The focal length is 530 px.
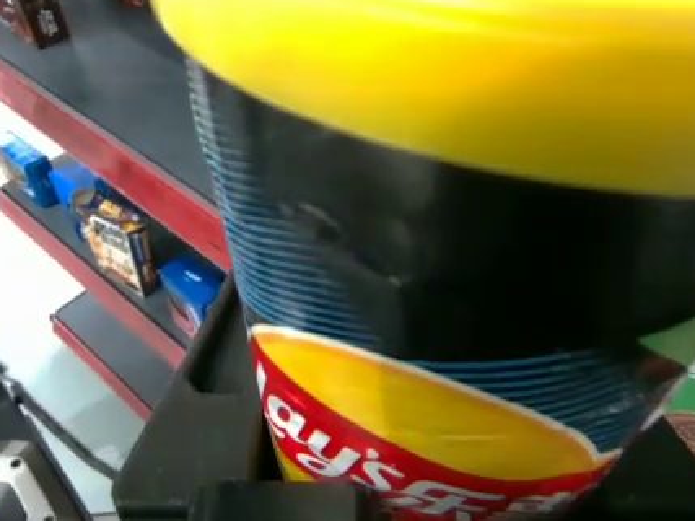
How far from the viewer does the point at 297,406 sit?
6.5 cm

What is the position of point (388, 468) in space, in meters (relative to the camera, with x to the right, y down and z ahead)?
(0.005, 0.025, 0.064)

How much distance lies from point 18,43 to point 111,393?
3.065ft

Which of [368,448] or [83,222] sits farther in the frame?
[83,222]

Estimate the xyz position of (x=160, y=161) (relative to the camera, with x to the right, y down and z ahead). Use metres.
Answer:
(-0.168, -0.089, 0.476)

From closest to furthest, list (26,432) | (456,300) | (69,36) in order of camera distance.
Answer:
1. (456,300)
2. (26,432)
3. (69,36)

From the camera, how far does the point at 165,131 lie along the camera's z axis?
0.50 meters

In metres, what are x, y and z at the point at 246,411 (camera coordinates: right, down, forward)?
(-0.015, 0.022, 0.078)

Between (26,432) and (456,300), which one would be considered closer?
(456,300)

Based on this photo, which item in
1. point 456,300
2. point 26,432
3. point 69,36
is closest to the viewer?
point 456,300

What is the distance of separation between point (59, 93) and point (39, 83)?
0.107 feet

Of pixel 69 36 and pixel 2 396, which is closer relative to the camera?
pixel 2 396

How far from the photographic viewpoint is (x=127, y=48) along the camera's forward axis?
593 mm

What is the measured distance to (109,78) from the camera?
559 mm

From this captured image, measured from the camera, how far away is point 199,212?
455 mm

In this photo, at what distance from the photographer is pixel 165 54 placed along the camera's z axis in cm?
58.2

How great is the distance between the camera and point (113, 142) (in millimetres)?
501

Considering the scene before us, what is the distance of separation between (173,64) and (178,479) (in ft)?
1.89

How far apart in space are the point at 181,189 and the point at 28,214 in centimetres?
62.6

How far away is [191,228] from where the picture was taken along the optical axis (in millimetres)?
476

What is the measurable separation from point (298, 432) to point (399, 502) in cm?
1.6

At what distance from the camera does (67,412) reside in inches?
50.89
